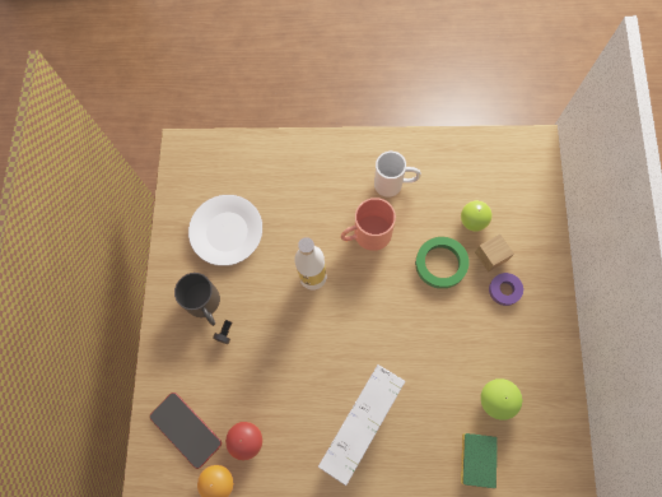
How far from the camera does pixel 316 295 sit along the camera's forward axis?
1.336m

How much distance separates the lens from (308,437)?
1244 mm

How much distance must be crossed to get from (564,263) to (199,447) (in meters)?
0.879

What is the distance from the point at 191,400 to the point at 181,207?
44.9 cm

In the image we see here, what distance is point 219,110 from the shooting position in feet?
7.348

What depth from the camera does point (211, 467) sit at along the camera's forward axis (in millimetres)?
1187

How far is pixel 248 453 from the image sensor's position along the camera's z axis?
1181mm

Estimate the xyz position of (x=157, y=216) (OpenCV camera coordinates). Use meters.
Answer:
(-0.411, -0.077, 1.405)

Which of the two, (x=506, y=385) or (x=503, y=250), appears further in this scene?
(x=503, y=250)

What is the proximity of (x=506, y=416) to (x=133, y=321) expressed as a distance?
3.523ft

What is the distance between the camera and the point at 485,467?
3.908ft

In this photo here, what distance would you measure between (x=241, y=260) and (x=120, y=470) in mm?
762

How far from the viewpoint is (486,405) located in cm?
120.3

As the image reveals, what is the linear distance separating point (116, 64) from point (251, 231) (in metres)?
1.331

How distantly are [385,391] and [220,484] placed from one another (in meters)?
0.419

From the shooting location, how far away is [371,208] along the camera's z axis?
1.339 m

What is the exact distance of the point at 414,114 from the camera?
2.210m

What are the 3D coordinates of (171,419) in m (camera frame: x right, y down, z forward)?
(-0.338, 0.362, 1.254)

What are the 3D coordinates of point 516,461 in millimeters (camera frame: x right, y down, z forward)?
(370, 427, 1221)
